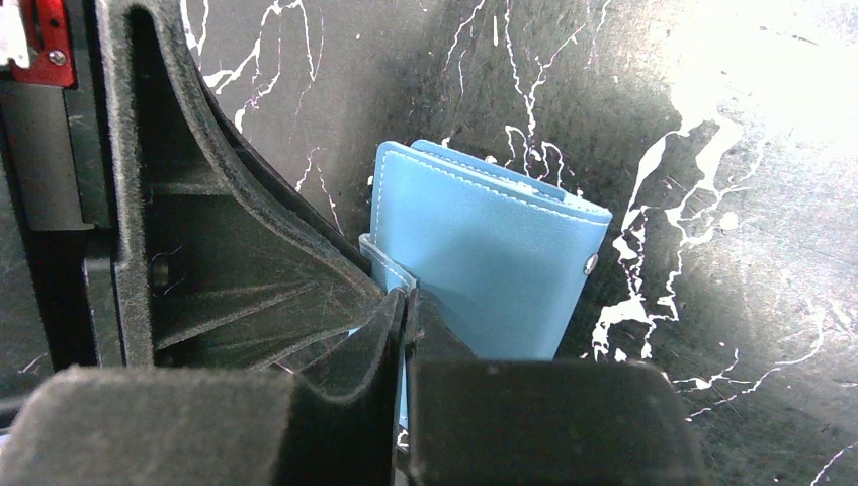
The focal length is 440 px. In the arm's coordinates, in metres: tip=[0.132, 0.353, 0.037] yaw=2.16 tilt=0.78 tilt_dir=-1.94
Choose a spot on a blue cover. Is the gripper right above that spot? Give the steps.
Blue cover: pixel (484, 235)
Where the gripper would land: (439, 279)
Gap right in the picture ≈ 0.026 m
Gap up in the picture ≈ 0.024 m
Picture right, in the arm's axes = (cos(yaw), sin(yaw)) = (cos(2.16), sin(2.16)) = (-0.556, 0.831)
Picture up, in the arm's axes = (-sin(yaw), cos(yaw)) = (-0.831, -0.556)
Move = gap right × picture right + gap up × picture up = 0.026 × (-0.556, 0.831) + 0.024 × (-0.831, -0.556) = (-0.034, 0.008) m
Goal = tip + move = (0.132, 0.353) + (-0.034, 0.008) = (0.098, 0.361) m
Distance to move = √((-0.034)² + 0.008²) = 0.035 m
Lined up (within 0.02 m)? 0.035 ≥ 0.02, so no
